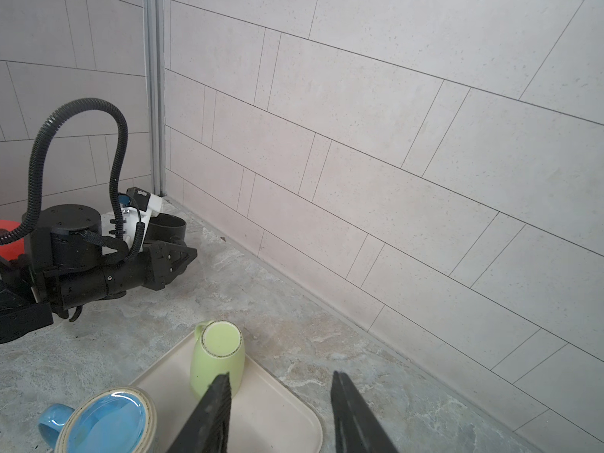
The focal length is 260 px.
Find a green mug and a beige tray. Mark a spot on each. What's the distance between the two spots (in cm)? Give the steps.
Green mug: pixel (218, 356), depth ~ 35.1 cm
Beige tray: pixel (274, 423), depth ~ 39.8 cm
Offset in the image plane ~ 13.9 cm
Depth offset = 39.8 - 35.1 = 4.7 cm
Total distance = sqrt(offset in the image plane**2 + depth offset**2) = sqrt(13.9**2 + 4.7**2) = 14.7 cm
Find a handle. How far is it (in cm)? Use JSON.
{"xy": [53, 418], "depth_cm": 26.4}
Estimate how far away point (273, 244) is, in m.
0.669
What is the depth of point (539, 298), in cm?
42.2
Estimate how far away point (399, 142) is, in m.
0.439
